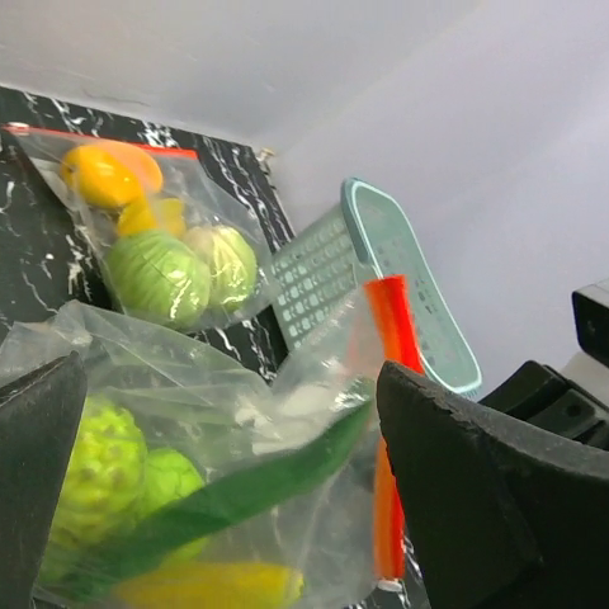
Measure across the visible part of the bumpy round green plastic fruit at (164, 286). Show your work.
Actual span ~ 9.8 cm
Edges: (118, 240), (197, 319)
Span in the image = sqrt((197 - 118)**2 + (319 - 240)**2) = 112 px
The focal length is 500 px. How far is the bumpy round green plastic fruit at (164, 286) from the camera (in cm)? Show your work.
Distance = focal length * actual span / span in the image = 500 * 9.8 / 112 = 43.8 cm
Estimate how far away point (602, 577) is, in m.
0.061
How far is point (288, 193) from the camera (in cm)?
87.6
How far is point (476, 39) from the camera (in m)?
0.727
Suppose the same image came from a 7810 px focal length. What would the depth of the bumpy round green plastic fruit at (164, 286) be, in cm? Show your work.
Distance = focal length * actual span / span in the image = 7810 * 9.8 / 112 = 683.4 cm
